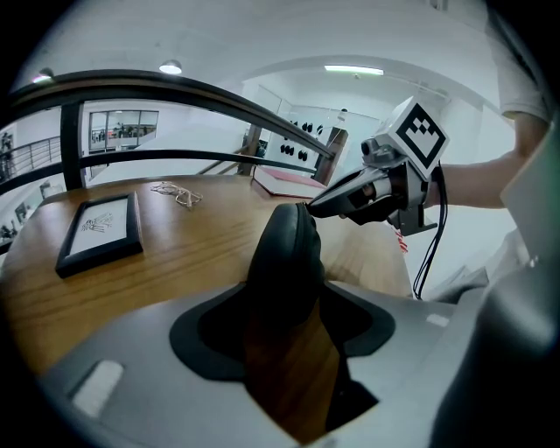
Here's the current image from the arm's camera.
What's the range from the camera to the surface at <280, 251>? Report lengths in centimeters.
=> Approx. 9.7cm.
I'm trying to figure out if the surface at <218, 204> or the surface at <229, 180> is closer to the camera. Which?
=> The surface at <218, 204>.
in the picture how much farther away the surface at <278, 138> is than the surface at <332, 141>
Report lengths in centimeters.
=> Approx. 245.4cm.
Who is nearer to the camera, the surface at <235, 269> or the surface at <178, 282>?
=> The surface at <178, 282>.
